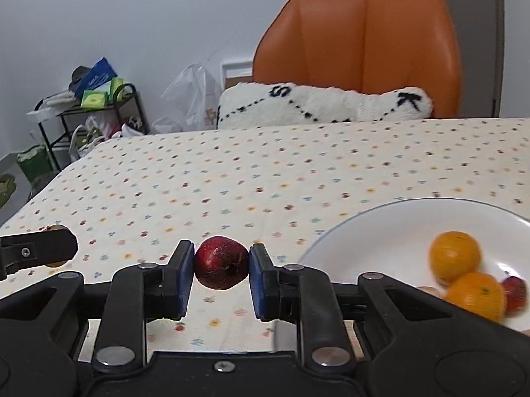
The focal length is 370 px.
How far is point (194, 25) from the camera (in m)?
1.68
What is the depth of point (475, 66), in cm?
137.6
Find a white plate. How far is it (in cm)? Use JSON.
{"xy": [389, 238], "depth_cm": 24.1}
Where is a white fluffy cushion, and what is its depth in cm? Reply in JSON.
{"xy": [247, 105], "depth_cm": 78.0}
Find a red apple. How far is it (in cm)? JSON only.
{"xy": [220, 258], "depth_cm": 12.4}
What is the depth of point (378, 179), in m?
0.35
